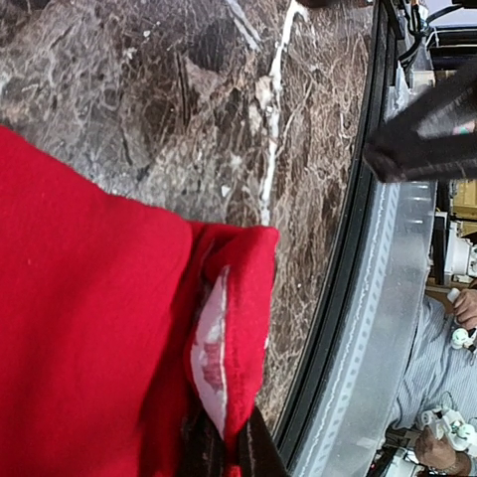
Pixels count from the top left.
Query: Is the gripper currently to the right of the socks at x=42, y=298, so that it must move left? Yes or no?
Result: Yes
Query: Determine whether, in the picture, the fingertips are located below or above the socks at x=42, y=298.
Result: Below
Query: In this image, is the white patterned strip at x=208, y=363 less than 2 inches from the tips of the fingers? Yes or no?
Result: Yes
